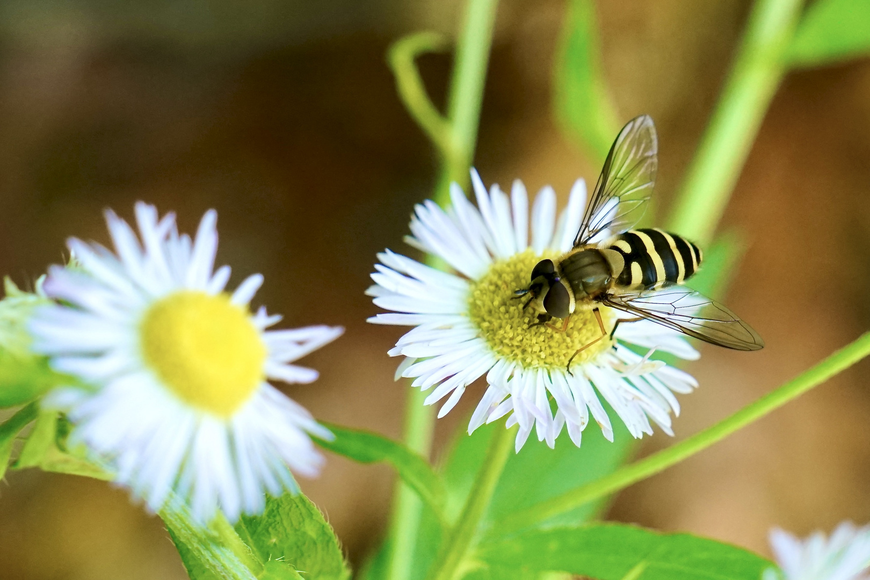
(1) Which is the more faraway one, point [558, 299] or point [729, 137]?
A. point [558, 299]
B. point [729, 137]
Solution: B
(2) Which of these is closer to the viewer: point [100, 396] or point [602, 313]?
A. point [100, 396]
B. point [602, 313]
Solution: A
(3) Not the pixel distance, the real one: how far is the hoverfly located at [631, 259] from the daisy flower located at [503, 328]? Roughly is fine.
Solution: 10 mm
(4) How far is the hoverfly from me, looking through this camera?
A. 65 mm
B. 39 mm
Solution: A
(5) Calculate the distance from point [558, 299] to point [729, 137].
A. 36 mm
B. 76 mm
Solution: A
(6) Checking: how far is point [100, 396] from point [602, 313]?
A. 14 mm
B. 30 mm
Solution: B
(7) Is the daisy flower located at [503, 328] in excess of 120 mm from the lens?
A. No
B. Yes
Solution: A
